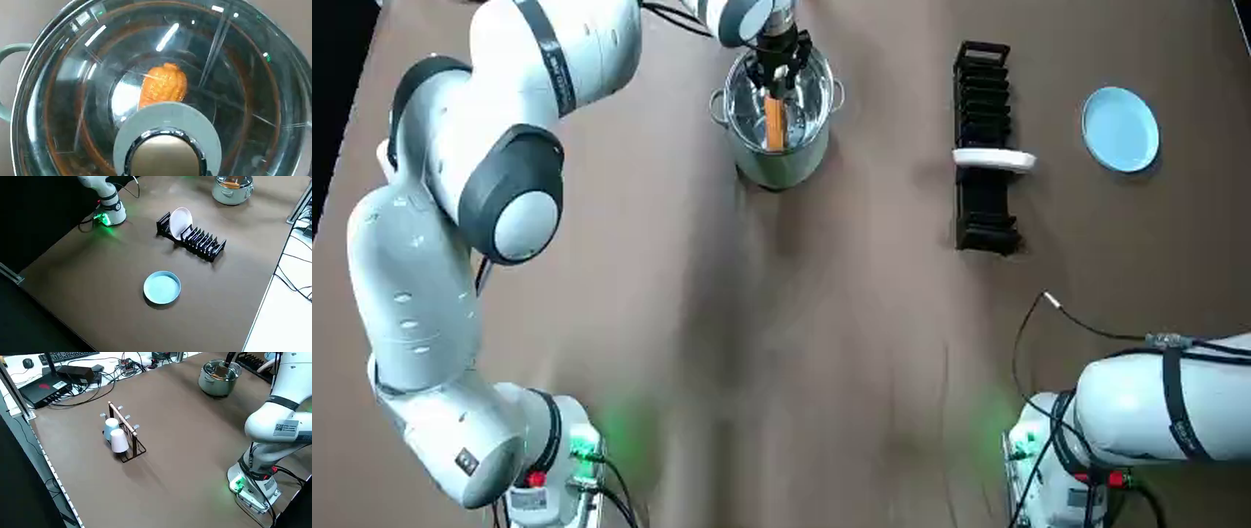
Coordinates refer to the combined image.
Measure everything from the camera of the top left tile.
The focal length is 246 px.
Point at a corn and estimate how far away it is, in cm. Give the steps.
Position in the image: (162, 84)
Edge pixels: (141, 87), (186, 80)
Size in pixels = sqrt((186 - 141)**2 + (87 - 80)**2) = 46 px
Real size ~ 4.5 cm
Distance = focal length * real size / size in pixels = 246 * 4.5 / 46 = 24.1 cm
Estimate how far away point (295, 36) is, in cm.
32.9
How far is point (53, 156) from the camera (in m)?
0.204
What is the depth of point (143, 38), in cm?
21.7
